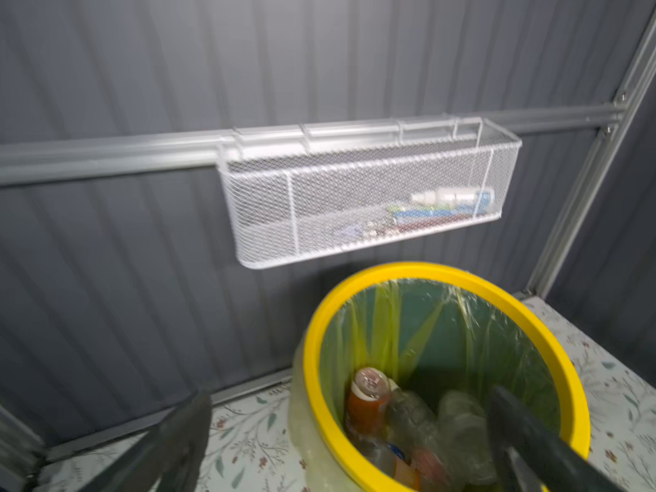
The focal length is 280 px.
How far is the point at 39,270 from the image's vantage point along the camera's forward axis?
0.39m

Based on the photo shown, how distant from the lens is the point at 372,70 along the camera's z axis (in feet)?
1.23

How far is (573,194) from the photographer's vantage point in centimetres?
63.0

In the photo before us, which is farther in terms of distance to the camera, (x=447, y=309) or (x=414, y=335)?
(x=414, y=335)

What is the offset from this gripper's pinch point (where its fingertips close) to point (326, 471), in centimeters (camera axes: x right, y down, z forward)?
(-0.6, 11.8, 12.8)

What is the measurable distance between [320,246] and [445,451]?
281 millimetres

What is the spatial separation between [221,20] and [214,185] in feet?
0.58

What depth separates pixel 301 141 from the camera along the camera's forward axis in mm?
374

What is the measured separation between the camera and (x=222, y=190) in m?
0.40

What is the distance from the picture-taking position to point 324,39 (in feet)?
1.13

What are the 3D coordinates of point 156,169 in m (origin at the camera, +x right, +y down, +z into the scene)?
(-0.208, -0.088, 0.354)

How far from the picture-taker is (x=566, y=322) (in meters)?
0.66

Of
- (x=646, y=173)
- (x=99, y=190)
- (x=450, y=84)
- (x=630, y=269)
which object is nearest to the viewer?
(x=99, y=190)

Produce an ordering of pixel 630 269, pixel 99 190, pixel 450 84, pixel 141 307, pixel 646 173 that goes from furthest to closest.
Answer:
pixel 630 269 → pixel 646 173 → pixel 141 307 → pixel 450 84 → pixel 99 190

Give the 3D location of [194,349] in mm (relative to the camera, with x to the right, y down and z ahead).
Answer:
(-245, 179, 532)

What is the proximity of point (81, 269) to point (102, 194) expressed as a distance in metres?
0.11

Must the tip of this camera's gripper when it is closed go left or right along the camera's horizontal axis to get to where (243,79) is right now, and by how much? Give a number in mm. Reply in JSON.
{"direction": "left", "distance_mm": 107}

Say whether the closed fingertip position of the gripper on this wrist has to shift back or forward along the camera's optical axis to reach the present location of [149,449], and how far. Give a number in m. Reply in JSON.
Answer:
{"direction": "back", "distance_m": 0.022}

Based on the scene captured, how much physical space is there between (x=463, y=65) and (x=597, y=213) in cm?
51.8

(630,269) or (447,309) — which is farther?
(630,269)

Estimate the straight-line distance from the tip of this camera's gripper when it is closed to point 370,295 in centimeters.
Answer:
30.4

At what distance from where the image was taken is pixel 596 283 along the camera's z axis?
63.8 cm

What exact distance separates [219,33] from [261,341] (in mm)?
479

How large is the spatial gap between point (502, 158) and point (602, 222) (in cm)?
48.2

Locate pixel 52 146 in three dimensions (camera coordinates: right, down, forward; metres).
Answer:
(-0.297, -0.100, 0.321)

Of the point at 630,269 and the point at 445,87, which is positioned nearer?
the point at 445,87

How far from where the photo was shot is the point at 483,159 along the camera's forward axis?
350mm
